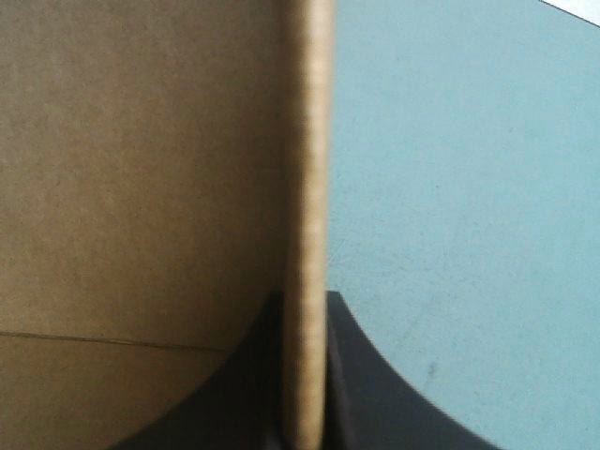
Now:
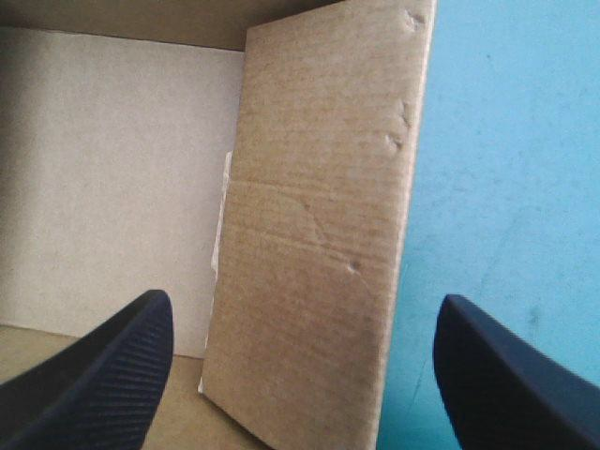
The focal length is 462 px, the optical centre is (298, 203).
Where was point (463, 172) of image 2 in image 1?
[406, 257]
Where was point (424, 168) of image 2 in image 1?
[382, 247]
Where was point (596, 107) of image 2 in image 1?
[494, 238]
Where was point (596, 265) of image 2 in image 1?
[477, 343]
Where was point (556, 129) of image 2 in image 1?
[468, 245]
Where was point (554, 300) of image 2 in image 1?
[447, 360]
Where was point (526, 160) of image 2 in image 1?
[447, 260]
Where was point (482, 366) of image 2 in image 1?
on the gripper
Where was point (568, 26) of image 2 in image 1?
[487, 183]
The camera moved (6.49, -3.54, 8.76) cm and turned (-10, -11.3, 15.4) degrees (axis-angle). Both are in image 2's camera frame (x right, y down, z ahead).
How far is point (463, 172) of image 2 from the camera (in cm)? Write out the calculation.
Same point in image 1: (406, 257)
Lens distortion: small
Corrected for the turn = (406, 257) rotated by (10, 11.3, -15.4) degrees = (508, 132)
Shift in x = 508 - 463 = 45 px
Pixels from centre = 508 - 298 = 210 px
Depth = (focal length * move right - pixels from centre * move ahead) / shift = (462 * 6.49 - 210 * 8.76) / 45 = (2998.38 - 1839.6) / 45 = 1158.78 / 45 = 25.8 cm
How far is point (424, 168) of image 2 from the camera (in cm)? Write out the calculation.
Same point in image 1: (382, 247)
Lens distortion: small
Corrected for the turn = (382, 247) rotated by (10, 11.3, -15.4) degrees = (479, 129)
Shift in x = 479 - 424 = 55 px
Pixels from centre = 479 - 298 = 181 px
Depth = (focal length * move right - pixels from centre * move ahead) / shift = (462 * 6.49 - 181 * 8.76) / 55 = (2998.38 - 1585.56) / 55 = 1412.82 / 55 = 25.7 cm
